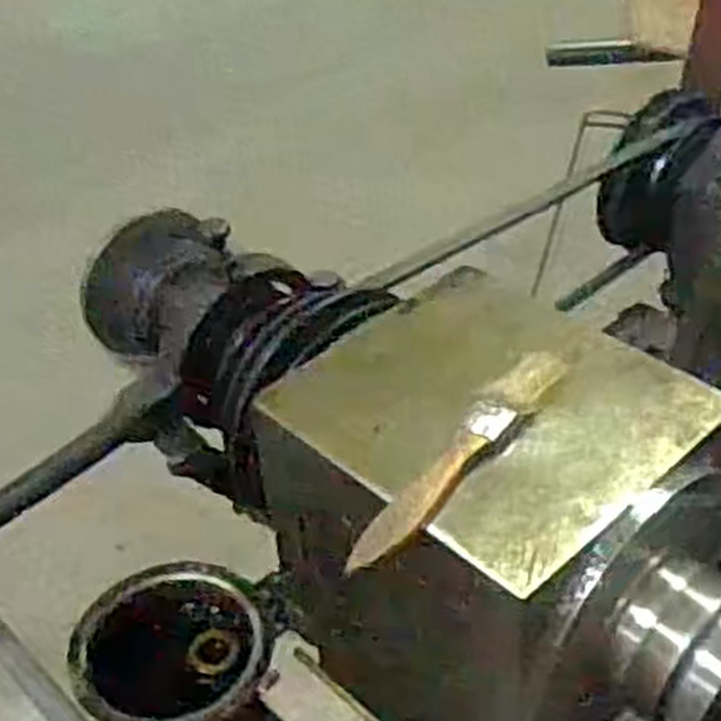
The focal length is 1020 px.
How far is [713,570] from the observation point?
0.707m

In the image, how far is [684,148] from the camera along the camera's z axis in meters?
0.802

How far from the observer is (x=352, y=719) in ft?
2.209

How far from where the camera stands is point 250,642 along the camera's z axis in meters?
0.696

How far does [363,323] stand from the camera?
54.2 cm

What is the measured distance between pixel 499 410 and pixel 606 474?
0.184ft

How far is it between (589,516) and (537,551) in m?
0.028

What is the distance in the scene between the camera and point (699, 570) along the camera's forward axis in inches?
27.63

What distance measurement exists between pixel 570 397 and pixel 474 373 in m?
0.076

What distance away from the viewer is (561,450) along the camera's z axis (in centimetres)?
44.8

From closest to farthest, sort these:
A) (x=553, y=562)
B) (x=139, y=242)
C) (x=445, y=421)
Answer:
(x=553, y=562)
(x=445, y=421)
(x=139, y=242)

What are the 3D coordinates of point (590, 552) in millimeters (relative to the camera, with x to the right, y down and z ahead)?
(94, 79, 416)

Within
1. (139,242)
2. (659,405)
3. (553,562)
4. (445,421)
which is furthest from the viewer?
(139,242)

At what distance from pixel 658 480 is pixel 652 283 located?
15.16 inches

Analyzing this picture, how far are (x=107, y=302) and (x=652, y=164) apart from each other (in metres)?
0.432

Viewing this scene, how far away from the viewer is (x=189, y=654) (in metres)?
0.696

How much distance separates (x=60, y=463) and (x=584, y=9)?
147.4 cm

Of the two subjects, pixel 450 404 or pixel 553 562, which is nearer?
pixel 553 562

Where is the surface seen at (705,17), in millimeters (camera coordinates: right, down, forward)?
(312, -309, 941)

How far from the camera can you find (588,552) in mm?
416

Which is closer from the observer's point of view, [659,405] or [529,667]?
[529,667]

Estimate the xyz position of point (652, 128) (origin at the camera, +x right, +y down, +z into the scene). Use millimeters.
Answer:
(227, -179, 803)

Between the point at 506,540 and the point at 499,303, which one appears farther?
the point at 499,303
